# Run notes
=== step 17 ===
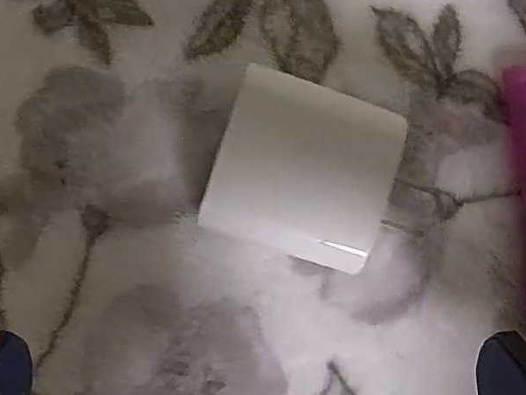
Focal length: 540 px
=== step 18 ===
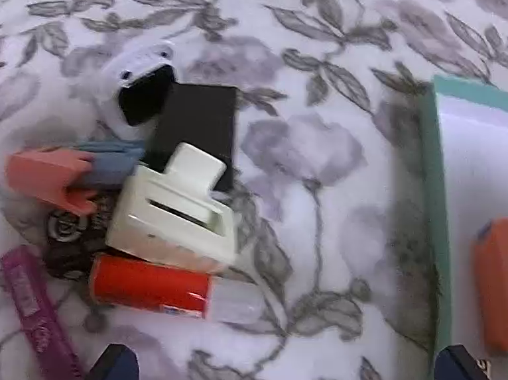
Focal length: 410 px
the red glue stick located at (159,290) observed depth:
16.3 centimeters.
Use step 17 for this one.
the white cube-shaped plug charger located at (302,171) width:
4.1 centimeters.
